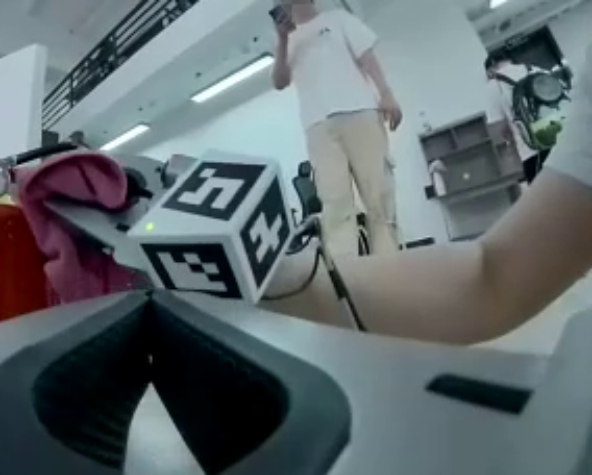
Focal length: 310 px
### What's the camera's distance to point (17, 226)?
0.19 m

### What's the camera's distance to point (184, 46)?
2.53 m

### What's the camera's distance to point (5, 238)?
0.18 m

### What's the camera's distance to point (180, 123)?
4.09 m

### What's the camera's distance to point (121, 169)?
0.23 m

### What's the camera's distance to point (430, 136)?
2.92 m

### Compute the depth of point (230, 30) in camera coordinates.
2.50 m

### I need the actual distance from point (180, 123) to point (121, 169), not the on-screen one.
4.39 m

